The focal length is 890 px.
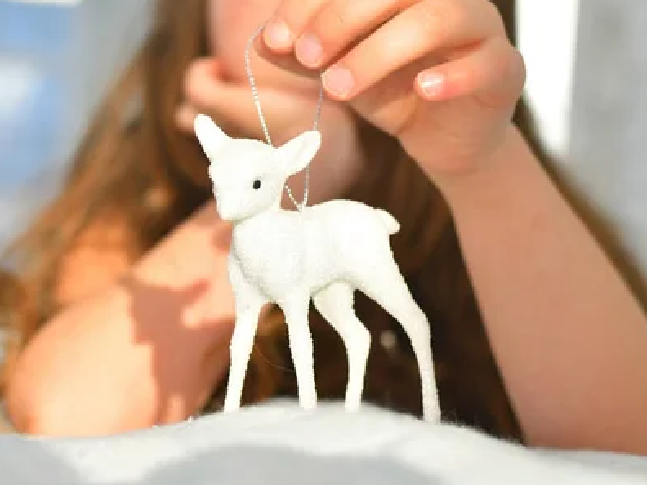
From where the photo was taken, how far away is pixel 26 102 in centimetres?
251

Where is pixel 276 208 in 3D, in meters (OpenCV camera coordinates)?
(-0.02, -0.01, 0.33)

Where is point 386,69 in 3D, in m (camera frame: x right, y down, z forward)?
(0.02, -0.07, 0.34)

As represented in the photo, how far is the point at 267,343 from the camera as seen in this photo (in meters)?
0.39

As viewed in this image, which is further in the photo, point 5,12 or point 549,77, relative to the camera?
point 5,12

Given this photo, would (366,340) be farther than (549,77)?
No

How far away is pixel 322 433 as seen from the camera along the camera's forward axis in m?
0.28

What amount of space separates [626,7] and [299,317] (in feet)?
4.41

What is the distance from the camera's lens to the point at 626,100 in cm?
149

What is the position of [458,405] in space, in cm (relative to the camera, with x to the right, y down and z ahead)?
(7, 8, 44)

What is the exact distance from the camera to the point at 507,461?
0.89 ft

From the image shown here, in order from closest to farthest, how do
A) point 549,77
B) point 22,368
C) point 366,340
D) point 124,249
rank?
point 366,340, point 22,368, point 124,249, point 549,77

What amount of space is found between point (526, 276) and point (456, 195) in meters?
0.06

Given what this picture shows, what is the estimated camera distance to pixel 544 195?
0.45m

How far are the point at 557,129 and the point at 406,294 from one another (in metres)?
1.20

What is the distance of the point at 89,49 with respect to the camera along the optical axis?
2.54m

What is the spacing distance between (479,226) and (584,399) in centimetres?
10

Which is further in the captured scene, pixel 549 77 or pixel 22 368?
pixel 549 77

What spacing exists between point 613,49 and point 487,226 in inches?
46.8

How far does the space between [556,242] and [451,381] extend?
93 millimetres

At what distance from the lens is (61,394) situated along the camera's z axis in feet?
1.65

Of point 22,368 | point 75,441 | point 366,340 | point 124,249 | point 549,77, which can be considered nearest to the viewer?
point 75,441

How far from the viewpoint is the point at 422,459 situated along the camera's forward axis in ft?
0.86
